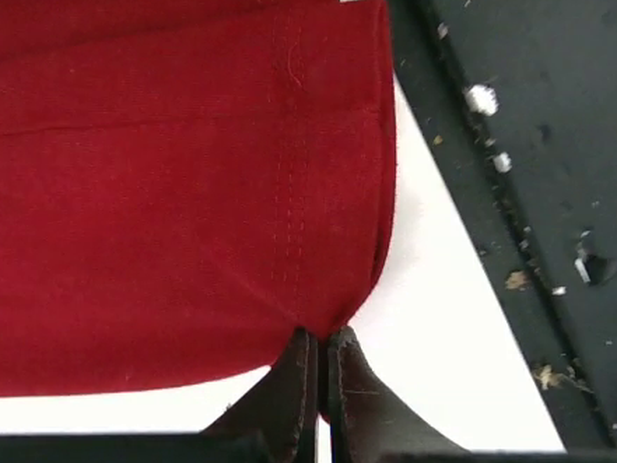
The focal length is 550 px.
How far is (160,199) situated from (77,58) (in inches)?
1.72

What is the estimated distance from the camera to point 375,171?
0.148 m

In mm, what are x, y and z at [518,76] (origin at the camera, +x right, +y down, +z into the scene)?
(55, -41, 145)

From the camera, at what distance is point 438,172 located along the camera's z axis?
0.157 meters

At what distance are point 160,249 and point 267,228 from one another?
1.33 inches

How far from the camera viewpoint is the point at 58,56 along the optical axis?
155mm

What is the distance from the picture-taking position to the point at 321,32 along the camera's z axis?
14.3cm

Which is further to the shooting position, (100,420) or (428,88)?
(100,420)

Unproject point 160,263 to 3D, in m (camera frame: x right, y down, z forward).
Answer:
(-0.044, 0.010, 0.164)

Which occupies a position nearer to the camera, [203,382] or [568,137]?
[568,137]

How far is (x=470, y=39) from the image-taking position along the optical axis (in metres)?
0.144

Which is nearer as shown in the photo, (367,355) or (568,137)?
(568,137)

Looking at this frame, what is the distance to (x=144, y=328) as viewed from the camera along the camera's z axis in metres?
0.170

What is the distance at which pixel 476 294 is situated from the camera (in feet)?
0.553

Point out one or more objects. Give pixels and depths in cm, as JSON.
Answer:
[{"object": "stitched hem", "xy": [288, 214], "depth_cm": 15.4}]

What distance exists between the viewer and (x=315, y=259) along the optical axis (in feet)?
0.508

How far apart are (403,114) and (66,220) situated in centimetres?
10.4

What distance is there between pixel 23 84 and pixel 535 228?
152mm
